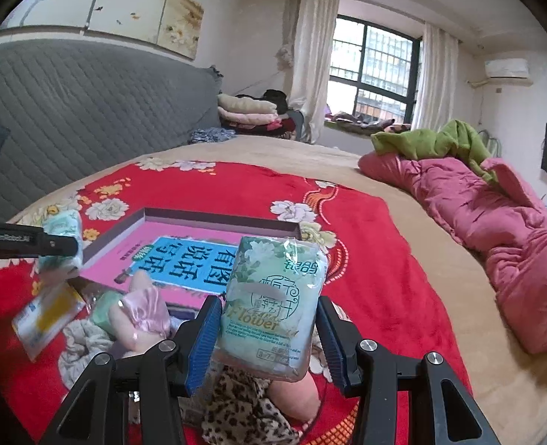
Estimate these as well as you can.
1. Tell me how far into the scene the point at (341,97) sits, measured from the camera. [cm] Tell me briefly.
Approximately 314.2 cm.
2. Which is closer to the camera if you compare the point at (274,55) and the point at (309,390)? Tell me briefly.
That would be the point at (309,390).
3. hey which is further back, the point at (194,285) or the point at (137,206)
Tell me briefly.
The more distant is the point at (137,206).
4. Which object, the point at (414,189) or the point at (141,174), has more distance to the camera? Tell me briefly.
I'd go with the point at (414,189).
